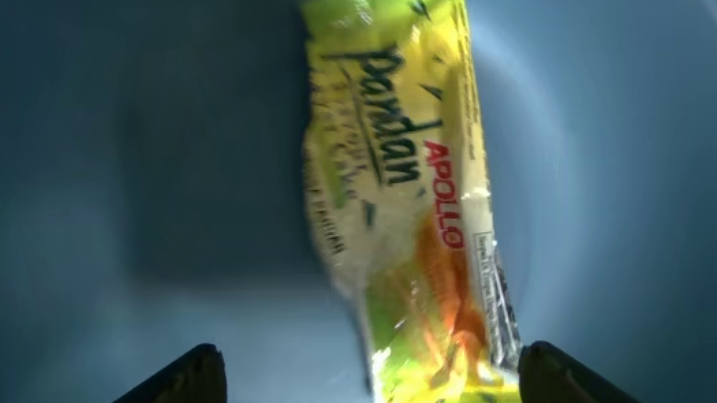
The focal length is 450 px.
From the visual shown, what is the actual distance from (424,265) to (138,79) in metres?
0.091

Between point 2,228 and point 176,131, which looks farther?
point 176,131

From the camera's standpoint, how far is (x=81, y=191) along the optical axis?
11.5 cm

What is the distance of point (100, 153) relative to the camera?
117mm

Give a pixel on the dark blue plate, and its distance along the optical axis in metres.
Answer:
(92, 168), 0.116 metres

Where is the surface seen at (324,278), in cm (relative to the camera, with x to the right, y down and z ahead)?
(-1.1, 2.4, 14.1)

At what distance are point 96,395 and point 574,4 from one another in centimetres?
16.2

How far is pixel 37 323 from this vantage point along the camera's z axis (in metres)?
0.108

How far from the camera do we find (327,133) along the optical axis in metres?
0.123

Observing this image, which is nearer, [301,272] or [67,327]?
[67,327]

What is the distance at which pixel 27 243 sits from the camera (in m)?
0.107

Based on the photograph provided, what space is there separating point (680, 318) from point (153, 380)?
0.436ft

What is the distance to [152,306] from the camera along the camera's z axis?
0.127m

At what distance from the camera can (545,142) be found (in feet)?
0.464

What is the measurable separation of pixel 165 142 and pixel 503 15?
0.339ft

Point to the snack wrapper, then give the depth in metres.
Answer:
[399,209], 0.120 metres

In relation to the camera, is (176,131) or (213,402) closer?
(213,402)

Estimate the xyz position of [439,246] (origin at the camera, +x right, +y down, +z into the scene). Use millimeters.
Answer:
(22, 12, 120)

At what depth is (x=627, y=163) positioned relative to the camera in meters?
0.130
